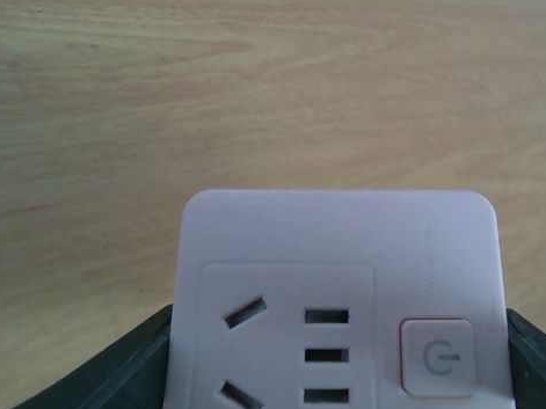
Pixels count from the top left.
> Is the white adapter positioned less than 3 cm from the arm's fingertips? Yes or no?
yes
